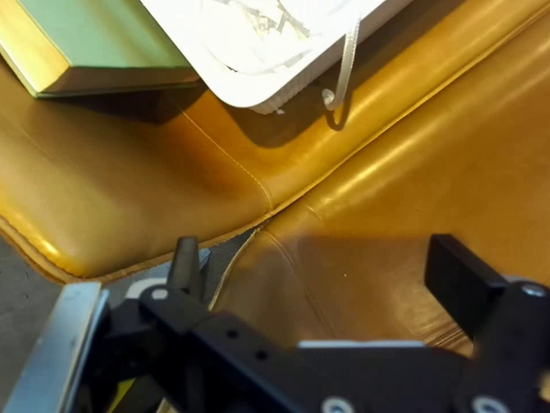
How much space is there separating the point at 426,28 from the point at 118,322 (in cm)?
41.7

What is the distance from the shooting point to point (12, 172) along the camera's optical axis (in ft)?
0.625

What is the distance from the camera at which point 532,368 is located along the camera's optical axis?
83mm

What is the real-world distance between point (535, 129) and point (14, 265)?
53.2 cm

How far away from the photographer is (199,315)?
101 mm

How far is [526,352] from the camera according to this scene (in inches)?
3.43

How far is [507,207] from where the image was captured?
0.432 m

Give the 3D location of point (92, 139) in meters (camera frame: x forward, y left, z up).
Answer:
(0.265, 0.119, 0.044)

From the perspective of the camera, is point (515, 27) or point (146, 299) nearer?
point (146, 299)

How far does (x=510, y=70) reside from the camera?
41.9cm

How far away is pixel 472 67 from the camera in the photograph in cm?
42.1

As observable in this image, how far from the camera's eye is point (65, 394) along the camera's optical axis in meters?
0.075

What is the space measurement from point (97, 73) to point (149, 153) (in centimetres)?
7.1

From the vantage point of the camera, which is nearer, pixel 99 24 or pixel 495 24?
pixel 99 24

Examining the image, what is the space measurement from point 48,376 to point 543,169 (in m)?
0.465

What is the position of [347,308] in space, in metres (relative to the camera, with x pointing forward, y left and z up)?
(0.440, -0.074, -0.105)

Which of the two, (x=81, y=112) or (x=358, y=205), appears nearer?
(x=81, y=112)

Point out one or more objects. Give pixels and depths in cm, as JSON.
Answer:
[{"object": "book", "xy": [102, 35], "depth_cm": 29.1}]
